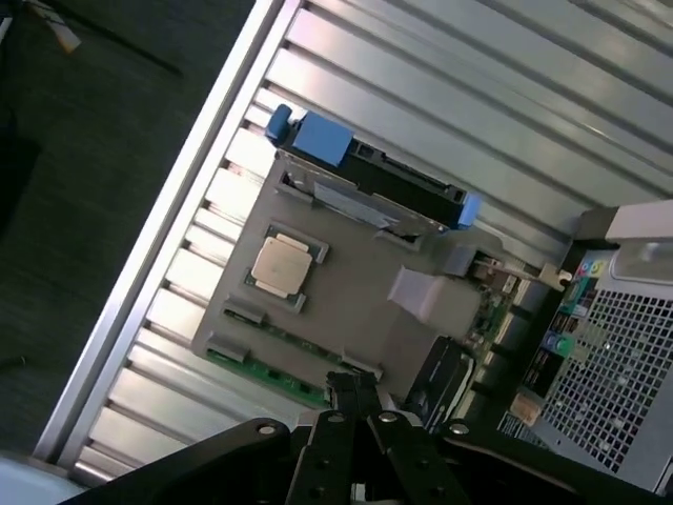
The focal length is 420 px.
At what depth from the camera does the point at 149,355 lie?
0.371 meters

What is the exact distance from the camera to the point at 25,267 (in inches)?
47.41

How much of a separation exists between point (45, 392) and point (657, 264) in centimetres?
146.9

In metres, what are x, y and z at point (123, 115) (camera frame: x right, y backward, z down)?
(-0.622, -1.204, -0.417)

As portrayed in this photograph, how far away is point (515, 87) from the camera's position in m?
0.378

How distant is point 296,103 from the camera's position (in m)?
0.371

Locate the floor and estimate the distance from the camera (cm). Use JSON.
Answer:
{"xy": [95, 210], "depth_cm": 120.2}

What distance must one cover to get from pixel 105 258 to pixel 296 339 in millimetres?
1059

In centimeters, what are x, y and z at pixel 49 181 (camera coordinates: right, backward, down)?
(-83.8, -120.1, -22.2)

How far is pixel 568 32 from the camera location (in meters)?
0.378

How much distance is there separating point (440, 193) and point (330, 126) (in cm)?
6.7

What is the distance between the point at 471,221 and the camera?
0.684 ft

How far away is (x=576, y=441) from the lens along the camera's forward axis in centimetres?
27.9

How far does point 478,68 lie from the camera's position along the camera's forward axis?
1.235 ft

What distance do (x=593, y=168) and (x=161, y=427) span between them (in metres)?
0.463

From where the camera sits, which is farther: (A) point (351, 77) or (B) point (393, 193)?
(A) point (351, 77)

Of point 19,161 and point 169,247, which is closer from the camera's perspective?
point 169,247

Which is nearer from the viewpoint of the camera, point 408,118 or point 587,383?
point 587,383
